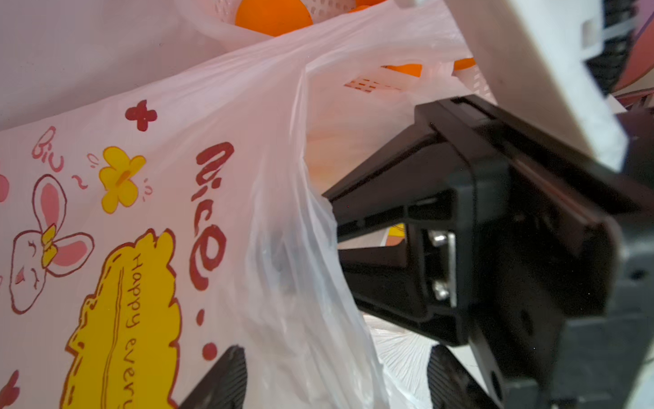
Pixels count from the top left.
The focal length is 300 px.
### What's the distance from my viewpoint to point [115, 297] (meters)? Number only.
0.170

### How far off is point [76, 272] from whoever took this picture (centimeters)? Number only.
18.9

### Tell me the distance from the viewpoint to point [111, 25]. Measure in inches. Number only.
12.1

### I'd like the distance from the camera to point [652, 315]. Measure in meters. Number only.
0.065

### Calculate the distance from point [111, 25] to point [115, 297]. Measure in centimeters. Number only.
27.6

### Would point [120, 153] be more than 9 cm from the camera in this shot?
yes

